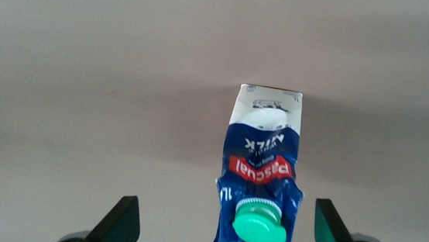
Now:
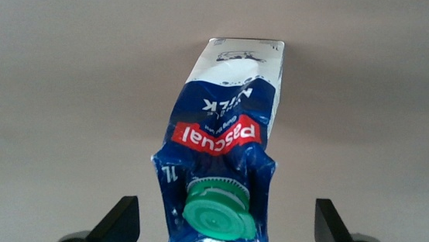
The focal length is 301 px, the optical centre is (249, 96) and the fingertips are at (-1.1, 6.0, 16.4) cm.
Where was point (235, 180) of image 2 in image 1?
[274, 203]
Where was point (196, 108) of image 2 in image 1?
[240, 146]
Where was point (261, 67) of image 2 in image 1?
[288, 117]
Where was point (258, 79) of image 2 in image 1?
[287, 128]
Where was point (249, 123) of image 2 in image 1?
[284, 162]
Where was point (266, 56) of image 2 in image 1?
[291, 107]
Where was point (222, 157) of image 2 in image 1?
[263, 185]
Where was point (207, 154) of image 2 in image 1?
[252, 182]
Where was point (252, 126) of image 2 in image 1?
[286, 165]
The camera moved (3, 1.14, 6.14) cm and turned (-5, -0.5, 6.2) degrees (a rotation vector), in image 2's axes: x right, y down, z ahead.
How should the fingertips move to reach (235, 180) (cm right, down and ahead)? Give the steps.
Match in image 1: (274, 203)
Lens distortion: small
With the camera's turn undone = (274, 203) rotated by (5, 0.5, -6.2) degrees = (286, 171)
Shift in x = 286 - 235 = 51 px
Pixels from centre = 286 - 249 = 37 px
Depth = (focal length * move right - pixels from centre * move ahead) / shift = (301 * 3 - 37 * 6.14) / 51 = (903 - 227.18) / 51 = 675.82 / 51 = 13.3 cm
Right of the camera = (x - centre x) * depth / focal length = (235 - 249) * 13.3 / 301 = -0.6 cm
Down from the camera = (y - centre y) * depth / focal length = (180 - 96) * 13.3 / 301 = 3.7 cm
Offset = (right, down, depth) - fingertips = (-0.6, 3.7, 13.3) - (-1.1, 6.0, 16.4) = (0.5, -2.3, -3.1) cm
Between the fingers? no
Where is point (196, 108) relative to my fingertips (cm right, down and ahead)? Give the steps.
Match in image 1: (240, 146)
Lens distortion: small
With the camera's turn undone = (240, 146) rotated by (5, 0.5, -6.2) degrees = (247, 120)
Shift in x = 247 - 196 = 51 px
Pixels from centre = 247 - 249 = -2 px
Depth = (focal length * move right - pixels from centre * move ahead) / shift = (301 * 3 - (-2) * 6.14) / 51 = (903 - (-12.28)) / 51 = 915.28 / 51 = 17.9 cm
Right of the camera = (x - centre x) * depth / focal length = (196 - 249) * 17.9 / 301 = -3.2 cm
Down from the camera = (y - centre y) * depth / focal length = (108 - 96) * 17.9 / 301 = 0.7 cm
Offset = (right, down, depth) - fingertips = (-3.2, 0.7, 17.9) - (-1.1, 6.0, 16.4) = (-2.1, -5.3, 1.5) cm
Between the fingers? no
